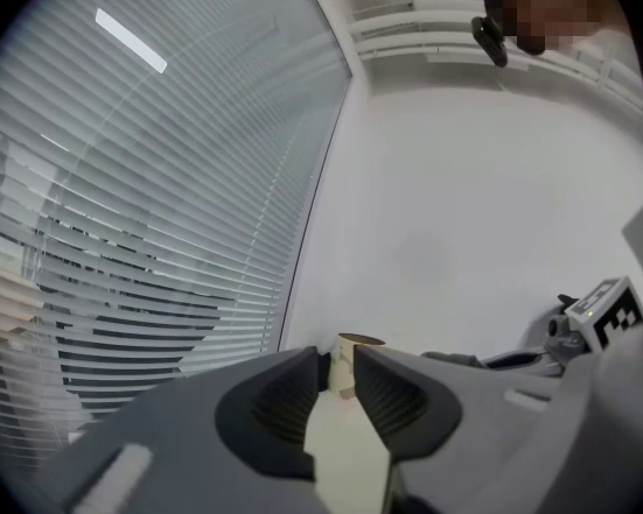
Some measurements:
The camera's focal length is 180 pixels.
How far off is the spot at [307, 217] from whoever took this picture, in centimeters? It's roughly 57.2 centimeters from the lens.
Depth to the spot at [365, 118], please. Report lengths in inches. Maybe 36.7 inches.
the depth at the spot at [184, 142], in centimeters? About 24.6 centimeters.
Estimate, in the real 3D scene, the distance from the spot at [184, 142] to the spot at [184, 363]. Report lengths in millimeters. My estimate is 422 millimeters.
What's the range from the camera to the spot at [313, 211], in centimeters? It's roughly 58.6 centimeters from the lens.
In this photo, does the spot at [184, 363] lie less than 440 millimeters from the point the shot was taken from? Yes
